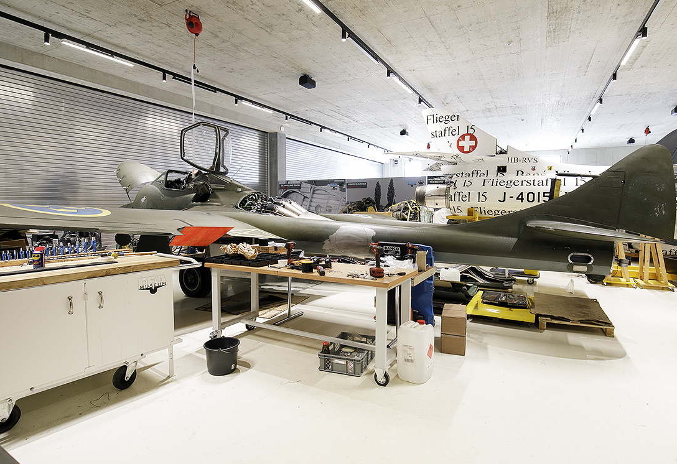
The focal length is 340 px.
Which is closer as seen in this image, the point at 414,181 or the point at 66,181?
the point at 66,181

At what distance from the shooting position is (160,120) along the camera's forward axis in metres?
9.95

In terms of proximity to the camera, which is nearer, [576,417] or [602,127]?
[576,417]

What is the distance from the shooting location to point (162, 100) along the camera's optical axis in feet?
31.4

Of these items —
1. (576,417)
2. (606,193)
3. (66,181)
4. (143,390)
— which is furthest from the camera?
(66,181)

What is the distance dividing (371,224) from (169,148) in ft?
26.0

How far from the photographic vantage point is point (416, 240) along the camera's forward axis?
4.48m

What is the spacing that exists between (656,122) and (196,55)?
15.0 meters

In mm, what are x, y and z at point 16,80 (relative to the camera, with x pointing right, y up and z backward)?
(-6730, 3176, -7385)

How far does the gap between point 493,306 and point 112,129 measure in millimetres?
9730

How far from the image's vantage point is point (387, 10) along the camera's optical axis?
18.4ft

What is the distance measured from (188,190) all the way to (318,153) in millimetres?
11195

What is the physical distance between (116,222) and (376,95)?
7.94m

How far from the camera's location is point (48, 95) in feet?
25.7

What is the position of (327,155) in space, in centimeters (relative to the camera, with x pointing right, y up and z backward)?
(-52, 388, -1731)

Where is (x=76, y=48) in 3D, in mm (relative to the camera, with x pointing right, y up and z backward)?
(-5266, 3704, -7053)

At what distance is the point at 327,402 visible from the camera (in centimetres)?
258

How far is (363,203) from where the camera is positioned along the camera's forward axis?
1176 cm

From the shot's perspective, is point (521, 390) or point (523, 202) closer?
point (521, 390)

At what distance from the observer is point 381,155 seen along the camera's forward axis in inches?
848

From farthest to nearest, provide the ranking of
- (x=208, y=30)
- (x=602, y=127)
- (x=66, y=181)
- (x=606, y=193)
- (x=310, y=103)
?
(x=602, y=127), (x=310, y=103), (x=66, y=181), (x=208, y=30), (x=606, y=193)

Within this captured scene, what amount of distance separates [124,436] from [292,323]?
7.61 ft

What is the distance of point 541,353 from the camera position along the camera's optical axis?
3469mm
